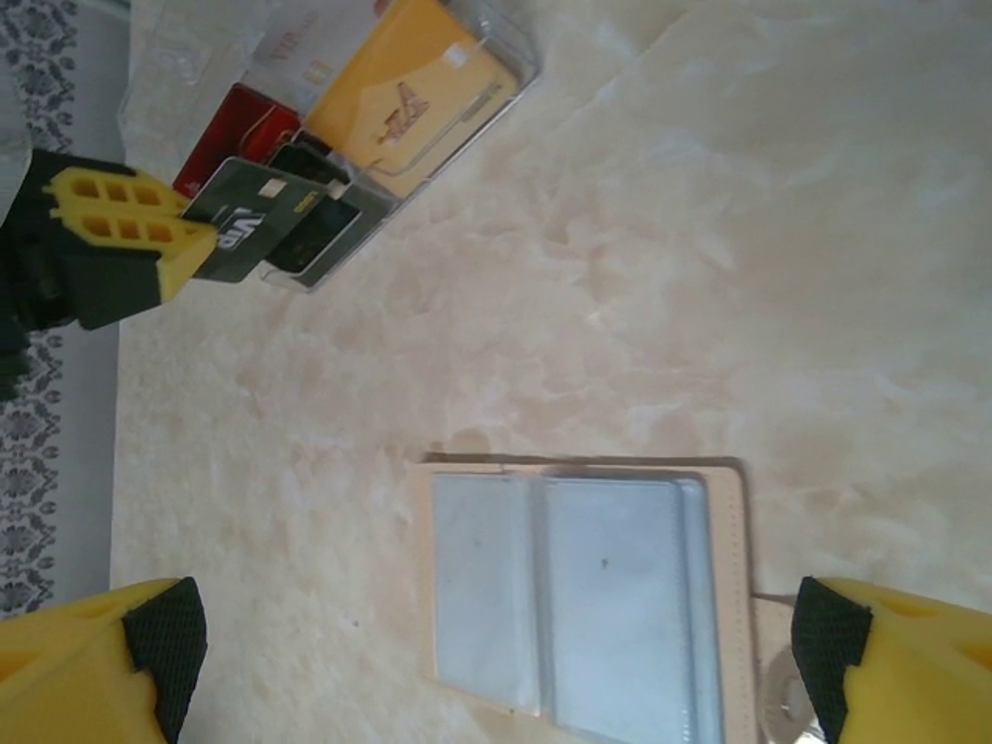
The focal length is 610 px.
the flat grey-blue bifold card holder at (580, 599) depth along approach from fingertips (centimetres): 10
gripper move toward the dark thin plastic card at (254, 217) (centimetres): left 12, up 1, forward 23
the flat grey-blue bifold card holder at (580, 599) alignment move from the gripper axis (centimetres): right 3, down 10
